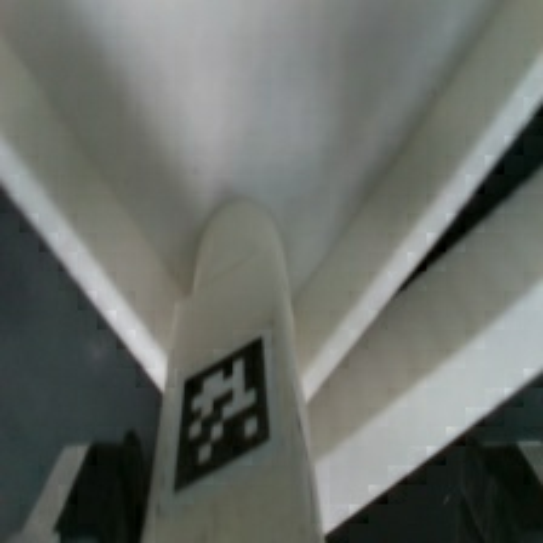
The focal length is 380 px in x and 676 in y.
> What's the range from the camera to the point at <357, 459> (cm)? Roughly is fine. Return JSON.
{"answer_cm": 14}
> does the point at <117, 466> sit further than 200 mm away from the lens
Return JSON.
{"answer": false}
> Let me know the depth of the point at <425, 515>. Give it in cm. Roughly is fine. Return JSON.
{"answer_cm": 19}
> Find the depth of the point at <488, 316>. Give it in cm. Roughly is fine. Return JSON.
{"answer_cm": 13}
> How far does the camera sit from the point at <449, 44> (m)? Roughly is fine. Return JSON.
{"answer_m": 0.13}
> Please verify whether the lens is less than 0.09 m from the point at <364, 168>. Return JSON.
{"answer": false}
